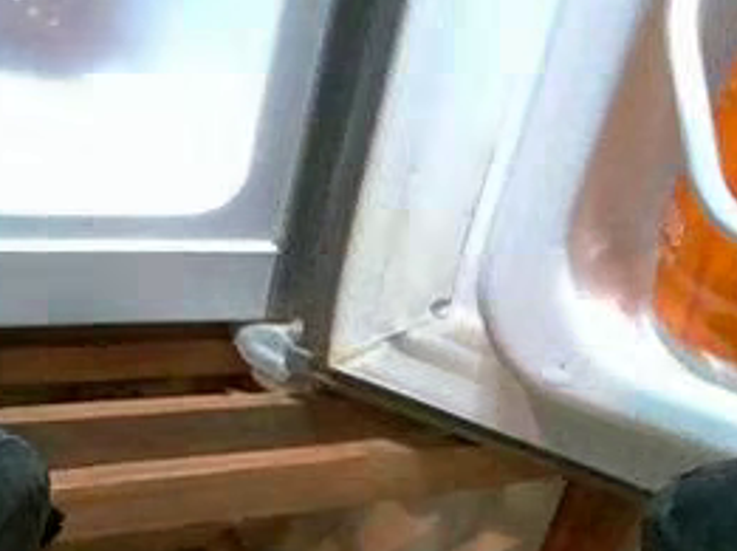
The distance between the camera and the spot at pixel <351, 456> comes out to 10.3in.
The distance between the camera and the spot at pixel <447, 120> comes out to 9.3in.
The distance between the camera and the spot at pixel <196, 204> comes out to 11.5in.
